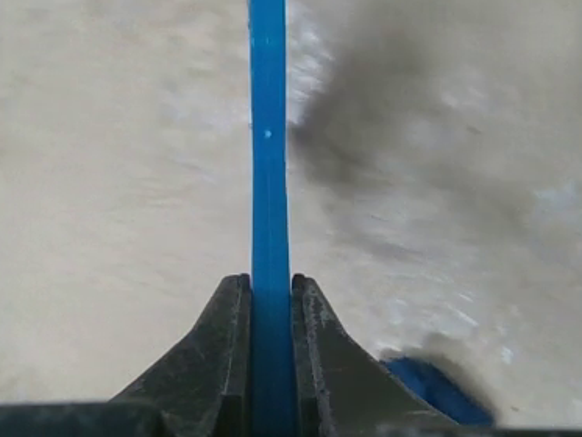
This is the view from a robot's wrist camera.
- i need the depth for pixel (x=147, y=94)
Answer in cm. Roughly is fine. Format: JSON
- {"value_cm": 29}
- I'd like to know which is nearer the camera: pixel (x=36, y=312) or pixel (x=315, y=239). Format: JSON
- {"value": "pixel (x=315, y=239)"}
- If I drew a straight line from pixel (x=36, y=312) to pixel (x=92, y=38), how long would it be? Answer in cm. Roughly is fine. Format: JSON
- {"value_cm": 14}
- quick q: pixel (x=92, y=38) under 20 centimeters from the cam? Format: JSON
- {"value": false}
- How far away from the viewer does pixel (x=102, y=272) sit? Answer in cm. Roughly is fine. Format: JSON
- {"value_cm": 32}
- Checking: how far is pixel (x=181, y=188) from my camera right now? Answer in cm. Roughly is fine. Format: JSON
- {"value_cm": 29}
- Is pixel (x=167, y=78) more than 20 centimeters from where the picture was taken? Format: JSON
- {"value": true}
